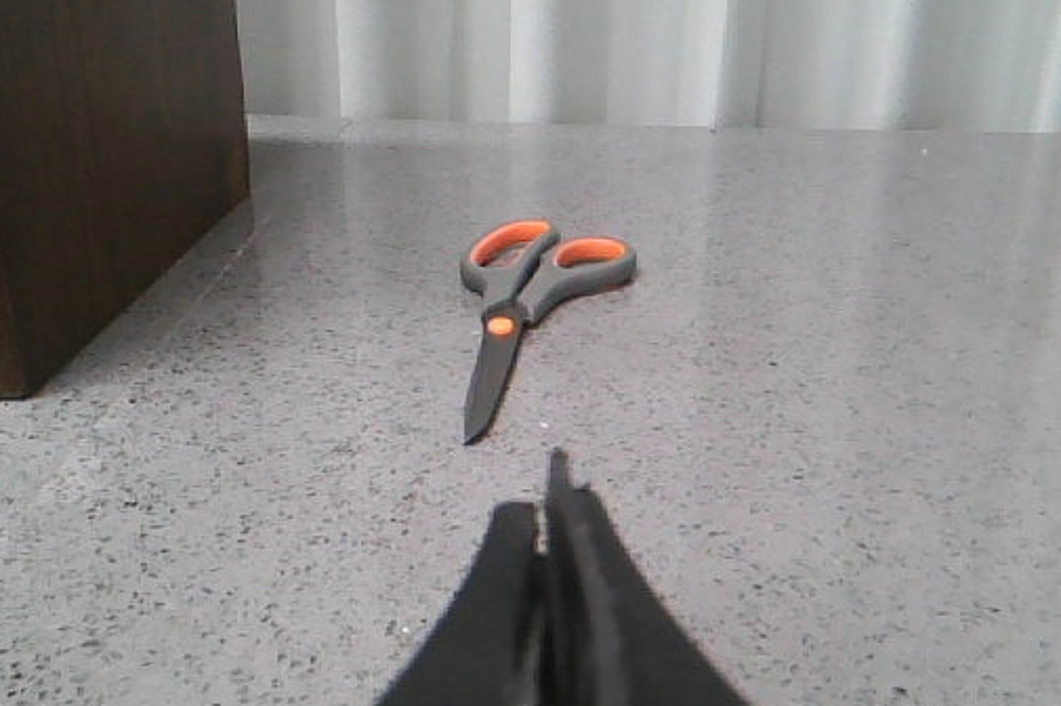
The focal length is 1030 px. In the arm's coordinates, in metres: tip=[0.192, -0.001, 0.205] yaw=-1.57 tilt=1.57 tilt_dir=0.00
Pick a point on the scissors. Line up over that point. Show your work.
Scissors: at (524, 299)
Going straight down, the gripper lands: below the picture
Offset right in the picture ~ -0.010 m
Offset up in the picture ~ 0.302 m
Picture right, in the arm's axes = (cos(yaw), sin(yaw)) = (cos(-1.57), sin(-1.57)) = (0.001, -1.000)
Picture up, in the arm's axes = (-sin(yaw), cos(yaw)) = (1.000, 0.001)
Move = offset right * picture right + offset up * picture up = -0.010 * (0.001, -1.000) + 0.302 * (1.000, 0.001) = (0.302, 0.010) m
Target = tip + move = (0.192, -0.001) + (0.302, 0.010) = (0.494, 0.009) m
Distance to move = sqrt(0.302**2 + 0.010**2) = 0.302 m
Lined up before the move (within 0.02 m)? 0.302 >= 0.02, so no
